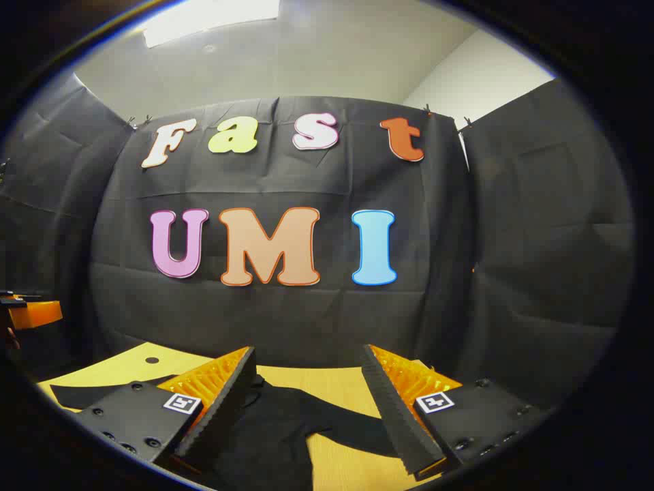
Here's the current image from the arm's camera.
The yellow table at <133, 368> and the spot at <330, 183> sit about 39 inches from each other.
The spot at <280, 354> and the spot at <488, 263> sit about 36 inches from each other.
The spot at <238, 101> and the spot at <253, 162> sit about 20 inches from each other.
